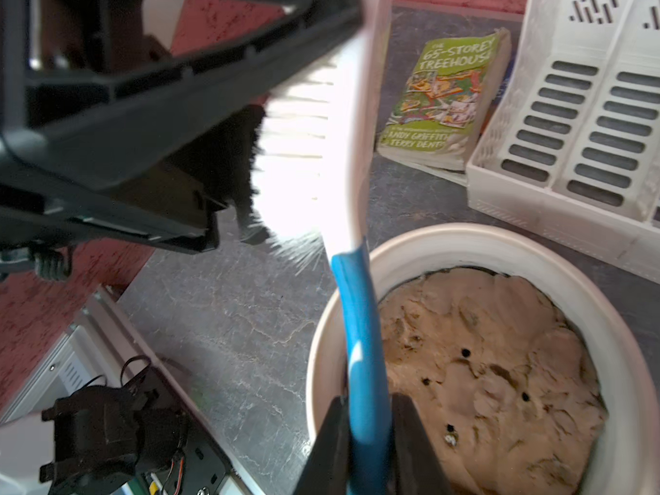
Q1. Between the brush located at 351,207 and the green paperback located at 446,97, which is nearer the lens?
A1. brush

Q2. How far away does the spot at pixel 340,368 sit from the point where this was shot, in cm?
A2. 27.5

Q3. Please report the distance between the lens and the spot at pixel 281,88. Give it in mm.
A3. 92

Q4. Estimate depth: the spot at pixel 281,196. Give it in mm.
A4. 94

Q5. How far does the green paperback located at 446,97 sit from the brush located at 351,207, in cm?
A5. 42.5

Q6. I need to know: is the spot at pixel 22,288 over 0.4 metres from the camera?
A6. Yes

